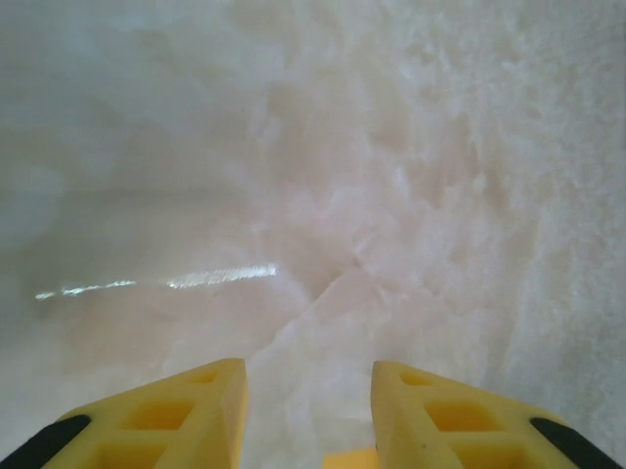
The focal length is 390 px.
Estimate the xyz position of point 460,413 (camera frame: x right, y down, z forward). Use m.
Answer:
(0.029, 0.033, 0.071)

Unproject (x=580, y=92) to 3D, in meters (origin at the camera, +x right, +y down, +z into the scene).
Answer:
(0.257, -0.137, 0.358)

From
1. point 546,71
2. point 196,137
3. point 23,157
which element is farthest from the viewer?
point 546,71

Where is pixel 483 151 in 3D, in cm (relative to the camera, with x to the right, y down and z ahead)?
(11.3, -5.5, 24.5)

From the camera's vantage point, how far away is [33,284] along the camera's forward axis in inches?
3.96

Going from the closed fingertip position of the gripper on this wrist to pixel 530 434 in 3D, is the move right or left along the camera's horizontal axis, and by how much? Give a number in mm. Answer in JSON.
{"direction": "right", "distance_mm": 34}

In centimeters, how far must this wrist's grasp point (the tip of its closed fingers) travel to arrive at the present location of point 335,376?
8.0

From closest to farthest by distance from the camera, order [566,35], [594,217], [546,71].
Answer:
[546,71], [566,35], [594,217]

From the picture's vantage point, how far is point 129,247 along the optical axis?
0.115 meters

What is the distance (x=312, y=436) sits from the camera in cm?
16.1

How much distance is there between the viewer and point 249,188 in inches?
5.52

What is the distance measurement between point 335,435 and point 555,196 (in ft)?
0.914

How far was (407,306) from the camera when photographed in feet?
0.654

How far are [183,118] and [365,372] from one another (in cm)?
13.5

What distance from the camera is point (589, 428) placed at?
0.393 meters

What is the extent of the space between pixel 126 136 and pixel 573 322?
0.406 meters

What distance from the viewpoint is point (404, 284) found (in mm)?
197

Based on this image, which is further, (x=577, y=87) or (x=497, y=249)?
(x=577, y=87)

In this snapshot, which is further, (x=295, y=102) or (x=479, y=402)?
(x=295, y=102)

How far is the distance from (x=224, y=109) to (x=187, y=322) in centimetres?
7.4

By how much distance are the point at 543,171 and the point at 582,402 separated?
240 mm

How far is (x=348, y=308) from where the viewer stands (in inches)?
6.80

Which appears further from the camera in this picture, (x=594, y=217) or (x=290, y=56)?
(x=594, y=217)

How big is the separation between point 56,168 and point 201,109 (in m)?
0.047

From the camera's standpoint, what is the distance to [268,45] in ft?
0.471

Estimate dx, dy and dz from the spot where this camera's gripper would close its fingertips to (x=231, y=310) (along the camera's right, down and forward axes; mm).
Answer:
(-28, -9, 43)

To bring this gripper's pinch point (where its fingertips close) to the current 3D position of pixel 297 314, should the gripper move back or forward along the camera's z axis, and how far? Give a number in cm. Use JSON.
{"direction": "forward", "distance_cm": 6.1}
